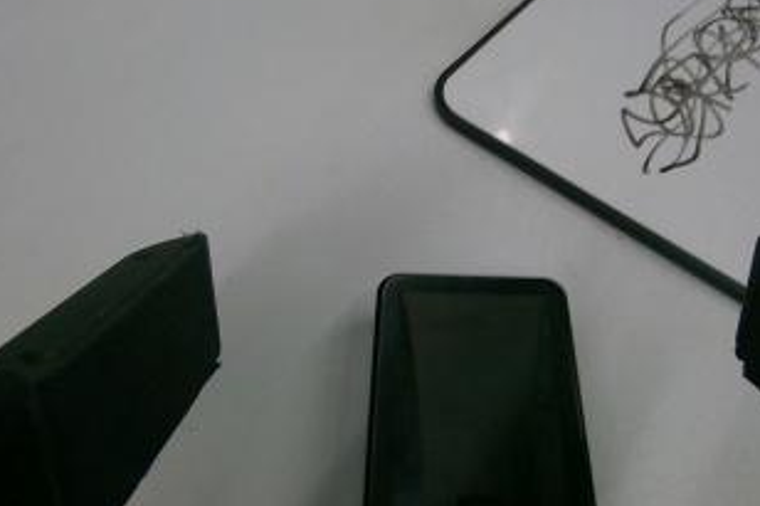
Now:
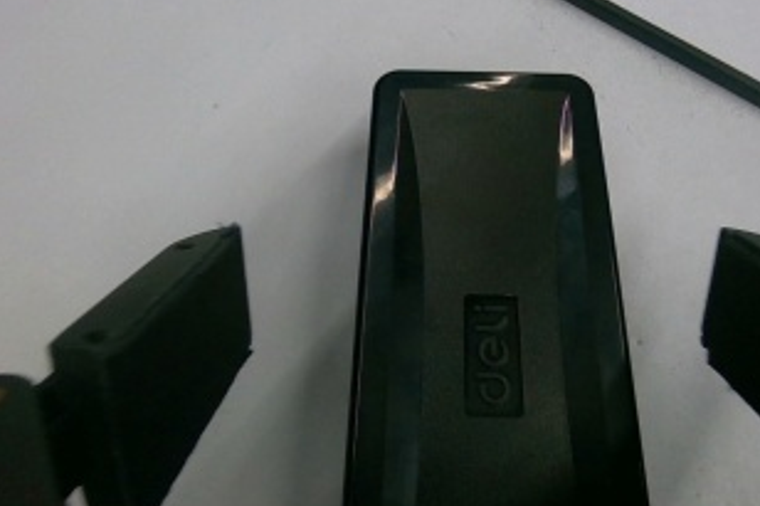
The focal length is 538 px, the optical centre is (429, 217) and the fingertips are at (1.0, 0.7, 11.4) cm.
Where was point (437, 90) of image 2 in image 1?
[434, 293]
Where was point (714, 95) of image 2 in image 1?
[671, 273]
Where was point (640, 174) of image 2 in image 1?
[608, 351]
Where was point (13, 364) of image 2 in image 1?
out of view
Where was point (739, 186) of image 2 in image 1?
[695, 363]
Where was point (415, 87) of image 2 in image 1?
[415, 290]
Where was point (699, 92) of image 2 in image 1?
[658, 270]
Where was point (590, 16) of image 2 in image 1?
[563, 197]
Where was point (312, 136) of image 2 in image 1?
[317, 313]
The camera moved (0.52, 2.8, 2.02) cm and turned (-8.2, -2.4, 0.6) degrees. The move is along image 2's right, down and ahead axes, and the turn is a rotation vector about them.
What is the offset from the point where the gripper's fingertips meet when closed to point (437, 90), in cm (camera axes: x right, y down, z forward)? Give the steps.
Match in image 1: (434, 293)
Lens distortion: small
Without the rotation = (434, 293) rotated by (8.2, 2.4, -0.6) degrees = (457, 215)
Disparity in y = 215 − 90 = 125 px
Pixels from centre = 215 − 217 = -2 px
Depth = (focal length × move down − pixels from centre × move ahead) / disparity = (538 × 2.8 − (-2) × 2.02) / 125 = (1506.4 − (-4.04)) / 125 = 1510.44 / 125 = 12.1 cm
Right of the camera = (x − centre x) × depth / focal length = (437 − 429) × 12.1 / 538 = 0.2 cm
Down from the camera = (y − centre y) × depth / focal length = (90 − 217) × 12.1 / 538 = -2.9 cm
From the fingertips = (right, down, depth) − fingertips = (0.2, -2.9, 12.1) − (1.0, 0.7, 11.4) = (-0.8, -3.6, 0.7) cm
Between the fingers? no
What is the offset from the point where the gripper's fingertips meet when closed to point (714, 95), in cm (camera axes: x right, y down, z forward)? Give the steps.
Match in image 1: (671, 273)
Lens distortion: small
Without the rotation = (671, 273) rotated by (8.2, 2.4, -0.6) degrees = (698, 193)
Disparity in y = 193 − 95 = 98 px
Pixels from centre = 193 − 217 = -24 px
Depth = (focal length × move down − pixels from centre × move ahead) / disparity = (538 × 2.8 − (-24) × 2.02) / 98 = (1506.4 − (-48.48)) / 98 = 1554.88 / 98 = 15.9 cm
Right of the camera = (x − centre x) × depth / focal length = (714 − 429) × 15.9 / 538 = 8.4 cm
Down from the camera = (y − centre y) × depth / focal length = (95 − 217) × 15.9 / 538 = -3.6 cm
From the fingertips = (right, down, depth) − fingertips = (8.4, -3.6, 15.9) − (1.0, 0.7, 11.4) = (7.4, -4.3, 4.5) cm
Between the fingers? no
